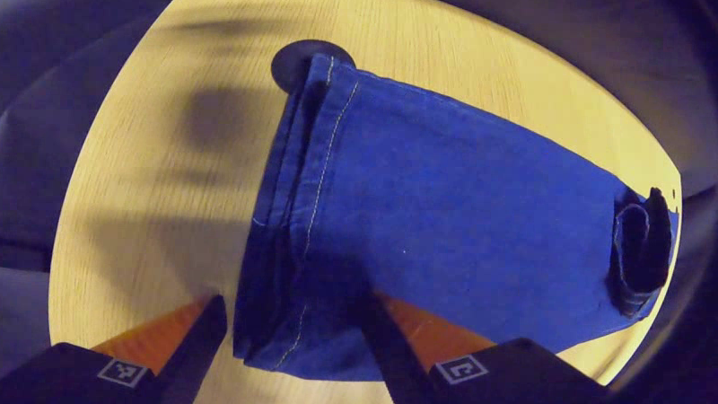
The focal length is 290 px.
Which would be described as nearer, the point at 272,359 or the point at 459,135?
the point at 272,359

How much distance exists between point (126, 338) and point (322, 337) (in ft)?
0.34

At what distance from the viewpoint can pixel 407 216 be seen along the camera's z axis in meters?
0.17

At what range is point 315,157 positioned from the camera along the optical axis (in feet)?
0.52

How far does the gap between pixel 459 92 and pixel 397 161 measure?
0.334ft

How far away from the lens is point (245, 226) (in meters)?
0.16

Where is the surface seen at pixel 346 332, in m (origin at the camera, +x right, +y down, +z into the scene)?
(-0.003, 0.084, 0.149)

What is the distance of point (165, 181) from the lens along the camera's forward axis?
0.15 meters

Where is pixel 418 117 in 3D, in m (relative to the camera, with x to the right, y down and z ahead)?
(0.041, -0.061, 0.178)

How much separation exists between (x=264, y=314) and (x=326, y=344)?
4.0cm

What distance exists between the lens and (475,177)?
0.18 metres

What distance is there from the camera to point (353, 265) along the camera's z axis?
0.513ft

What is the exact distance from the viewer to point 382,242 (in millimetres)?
162

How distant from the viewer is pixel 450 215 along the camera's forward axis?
0.17m

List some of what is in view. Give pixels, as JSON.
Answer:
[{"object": "stitched cuffs", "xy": [299, 210]}, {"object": "folded waist", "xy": [640, 246]}]

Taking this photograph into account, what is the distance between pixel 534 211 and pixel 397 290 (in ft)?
0.41
